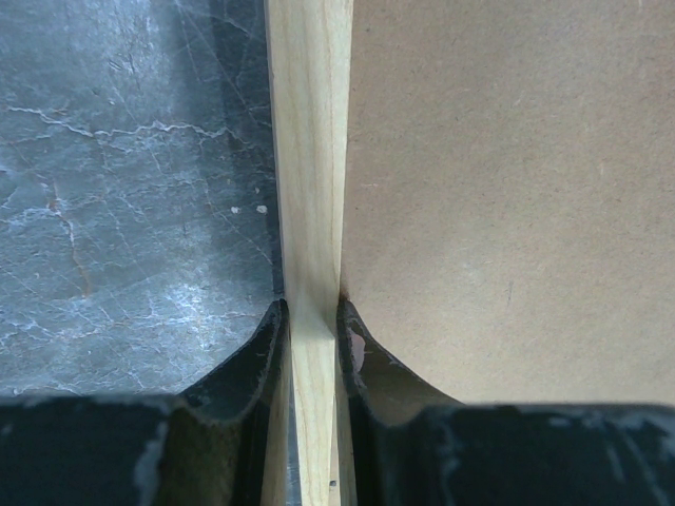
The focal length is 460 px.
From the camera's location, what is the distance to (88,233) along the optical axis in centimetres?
12.1

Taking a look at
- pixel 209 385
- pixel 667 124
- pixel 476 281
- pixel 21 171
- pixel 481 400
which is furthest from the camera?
pixel 481 400

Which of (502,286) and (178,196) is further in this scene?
(502,286)

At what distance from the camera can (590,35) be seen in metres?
0.106

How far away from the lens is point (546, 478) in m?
0.031

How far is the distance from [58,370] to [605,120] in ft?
0.626

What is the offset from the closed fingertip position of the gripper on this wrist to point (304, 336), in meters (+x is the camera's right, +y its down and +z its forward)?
(-0.003, 0.009, 0.003)

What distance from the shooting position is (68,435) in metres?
0.031

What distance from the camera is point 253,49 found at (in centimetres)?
9.6

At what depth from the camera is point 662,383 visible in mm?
240

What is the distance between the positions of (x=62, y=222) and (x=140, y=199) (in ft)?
0.072

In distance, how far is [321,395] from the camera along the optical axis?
17.3 centimetres

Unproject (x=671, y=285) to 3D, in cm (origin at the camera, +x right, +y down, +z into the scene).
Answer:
(12.8, 1.2, 17.8)

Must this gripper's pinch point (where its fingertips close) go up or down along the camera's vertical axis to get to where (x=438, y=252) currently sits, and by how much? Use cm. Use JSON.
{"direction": "up", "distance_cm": 1.9}

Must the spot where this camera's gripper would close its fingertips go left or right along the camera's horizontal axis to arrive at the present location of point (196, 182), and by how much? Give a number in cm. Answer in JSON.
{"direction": "left", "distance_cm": 2.8}

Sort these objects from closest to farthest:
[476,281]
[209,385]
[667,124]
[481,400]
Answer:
[209,385] < [667,124] < [476,281] < [481,400]

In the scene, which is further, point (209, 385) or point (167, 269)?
point (167, 269)

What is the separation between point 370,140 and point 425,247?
4.2 cm

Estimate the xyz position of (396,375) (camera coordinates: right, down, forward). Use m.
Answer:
(0.011, 0.023, 0.086)

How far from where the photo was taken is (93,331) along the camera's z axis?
0.147 m

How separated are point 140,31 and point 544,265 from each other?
13.7 cm

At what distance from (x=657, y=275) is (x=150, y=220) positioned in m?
0.177

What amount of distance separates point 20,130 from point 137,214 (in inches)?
1.27

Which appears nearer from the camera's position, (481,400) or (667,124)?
(667,124)

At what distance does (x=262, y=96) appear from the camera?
10.4 cm

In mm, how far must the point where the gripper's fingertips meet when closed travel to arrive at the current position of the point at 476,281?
56

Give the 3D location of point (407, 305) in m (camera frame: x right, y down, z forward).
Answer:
(0.024, 0.018, 0.159)
